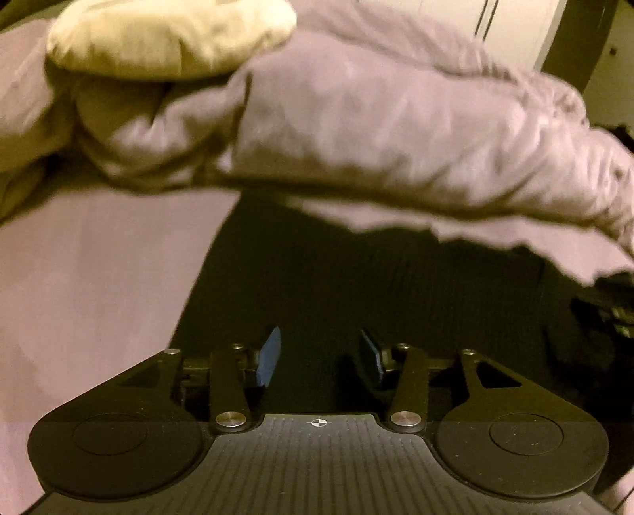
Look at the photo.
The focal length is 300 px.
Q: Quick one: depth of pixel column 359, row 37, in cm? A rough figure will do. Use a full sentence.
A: Along the camera's viewing axis, pixel column 359, row 37 is 42 centimetres out.
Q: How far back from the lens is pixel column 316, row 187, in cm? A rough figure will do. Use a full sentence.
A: From the lens, pixel column 316, row 187 is about 33 centimetres away.
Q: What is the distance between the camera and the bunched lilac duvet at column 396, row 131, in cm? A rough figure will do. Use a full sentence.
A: The bunched lilac duvet at column 396, row 131 sits 28 centimetres from the camera.
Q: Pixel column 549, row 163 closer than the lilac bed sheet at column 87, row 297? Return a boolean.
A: false
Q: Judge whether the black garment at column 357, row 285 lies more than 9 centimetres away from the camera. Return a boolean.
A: true
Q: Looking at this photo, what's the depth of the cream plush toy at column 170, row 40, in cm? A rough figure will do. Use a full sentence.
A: The cream plush toy at column 170, row 40 sits 19 centimetres from the camera.
